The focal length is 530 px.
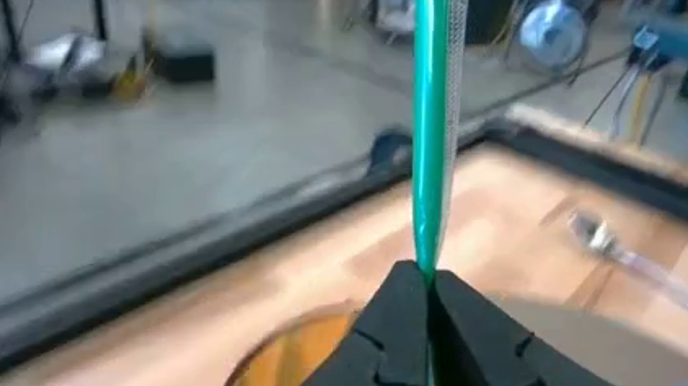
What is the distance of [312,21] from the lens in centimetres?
507.9

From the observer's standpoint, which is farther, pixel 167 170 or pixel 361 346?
pixel 167 170

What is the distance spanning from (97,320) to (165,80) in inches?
128.20

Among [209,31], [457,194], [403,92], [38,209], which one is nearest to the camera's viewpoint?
[457,194]

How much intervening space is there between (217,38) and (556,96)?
268.6 centimetres

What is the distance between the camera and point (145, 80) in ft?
11.018

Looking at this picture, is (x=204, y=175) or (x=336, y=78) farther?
(x=336, y=78)

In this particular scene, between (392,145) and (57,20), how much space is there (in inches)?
148.18

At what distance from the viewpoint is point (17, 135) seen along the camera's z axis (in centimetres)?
264.1

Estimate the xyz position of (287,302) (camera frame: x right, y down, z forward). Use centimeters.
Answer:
(-4.2, 8.4, 41.0)

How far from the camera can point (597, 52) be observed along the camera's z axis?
429.2 cm

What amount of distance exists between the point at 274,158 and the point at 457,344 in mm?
2605

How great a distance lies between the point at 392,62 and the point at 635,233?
379.5 centimetres

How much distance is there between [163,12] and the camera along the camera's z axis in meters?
4.606

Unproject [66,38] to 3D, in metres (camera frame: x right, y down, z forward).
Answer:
(-1.700, -0.952, 3.372)

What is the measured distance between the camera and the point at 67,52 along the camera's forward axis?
126.84 inches

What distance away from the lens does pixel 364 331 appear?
0.076m

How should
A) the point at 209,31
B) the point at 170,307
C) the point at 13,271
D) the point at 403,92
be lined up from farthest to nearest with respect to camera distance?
the point at 209,31 → the point at 403,92 → the point at 13,271 → the point at 170,307

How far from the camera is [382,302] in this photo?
8.7cm

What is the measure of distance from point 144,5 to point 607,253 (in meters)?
4.629

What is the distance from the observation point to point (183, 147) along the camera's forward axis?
2683mm

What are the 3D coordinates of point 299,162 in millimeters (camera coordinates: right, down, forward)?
(-215, -152, 2635)
